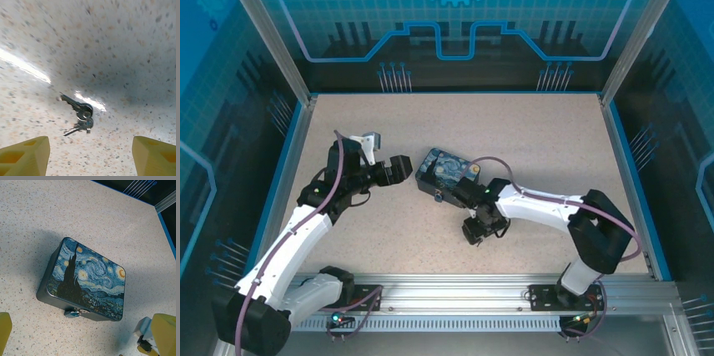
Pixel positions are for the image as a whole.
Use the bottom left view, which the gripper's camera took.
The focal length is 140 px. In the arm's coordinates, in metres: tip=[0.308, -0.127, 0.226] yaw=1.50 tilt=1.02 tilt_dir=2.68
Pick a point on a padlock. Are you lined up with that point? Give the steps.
Padlock: pixel (73, 313)
Spot straight below the gripper: (19, 328)
Offset right in the image: about 0.096 m
Offset up in the image: about 0.030 m
Image right, in the arm's axes = (cos(yaw), sin(yaw)) = (cos(1.50), sin(1.50)) = (0.071, 0.997)
Image up, in the arm's axes = (-sin(yaw), cos(yaw)) = (-0.997, 0.071)
Move = offset right * image right + offset up * image up = 0.096 * (0.071, 0.997) + 0.030 * (-0.997, 0.071) = (-0.023, 0.098) m
Target = tip + move = (0.308, -0.127) + (-0.023, 0.098) = (0.285, -0.029) m
Length of the move = sqrt((-0.023)^2 + 0.098^2) = 0.101 m
Lined up (within 0.02 m)? 0.101 >= 0.02, so no
